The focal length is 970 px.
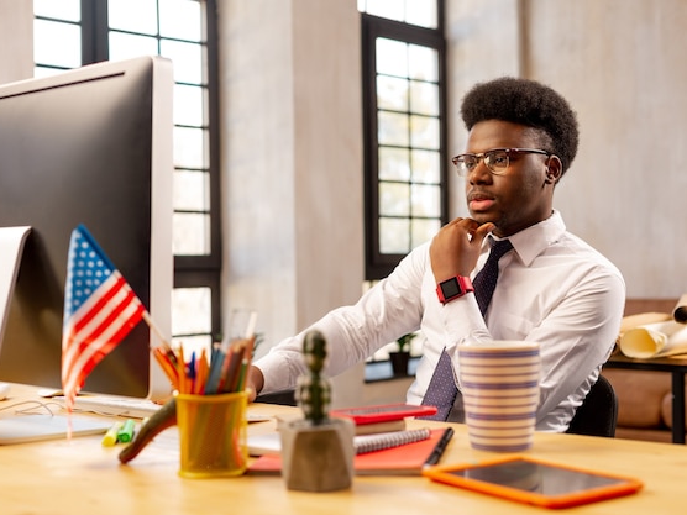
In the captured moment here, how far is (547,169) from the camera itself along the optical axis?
2194mm

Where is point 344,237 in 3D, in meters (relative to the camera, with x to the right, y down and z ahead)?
(0.00, -0.10, 4.79)

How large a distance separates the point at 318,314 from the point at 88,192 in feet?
11.1

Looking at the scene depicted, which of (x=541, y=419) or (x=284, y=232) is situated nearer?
(x=541, y=419)

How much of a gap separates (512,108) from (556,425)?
71 centimetres

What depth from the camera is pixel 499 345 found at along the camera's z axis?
120cm

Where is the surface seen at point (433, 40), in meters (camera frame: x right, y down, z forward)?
(0.56, -1.36, 6.04)

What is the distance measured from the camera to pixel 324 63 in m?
4.68

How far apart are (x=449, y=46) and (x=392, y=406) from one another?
201 inches

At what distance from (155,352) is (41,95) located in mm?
479

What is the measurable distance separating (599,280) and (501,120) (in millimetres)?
429

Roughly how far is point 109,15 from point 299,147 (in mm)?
1040

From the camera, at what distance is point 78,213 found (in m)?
1.31

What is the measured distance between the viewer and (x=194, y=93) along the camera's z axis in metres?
4.71

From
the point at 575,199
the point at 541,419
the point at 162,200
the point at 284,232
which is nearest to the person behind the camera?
the point at 162,200

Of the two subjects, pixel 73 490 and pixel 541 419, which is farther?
pixel 541 419

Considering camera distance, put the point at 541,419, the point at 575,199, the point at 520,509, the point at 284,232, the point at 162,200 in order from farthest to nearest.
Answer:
the point at 575,199
the point at 284,232
the point at 541,419
the point at 162,200
the point at 520,509

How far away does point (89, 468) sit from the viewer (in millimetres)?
1174

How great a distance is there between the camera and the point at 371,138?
214 inches

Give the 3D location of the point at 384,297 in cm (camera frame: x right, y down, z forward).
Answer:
(10, 9, 225)

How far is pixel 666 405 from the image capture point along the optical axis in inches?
169

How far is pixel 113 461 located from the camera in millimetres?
1223

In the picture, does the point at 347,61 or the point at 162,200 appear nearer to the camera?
the point at 162,200
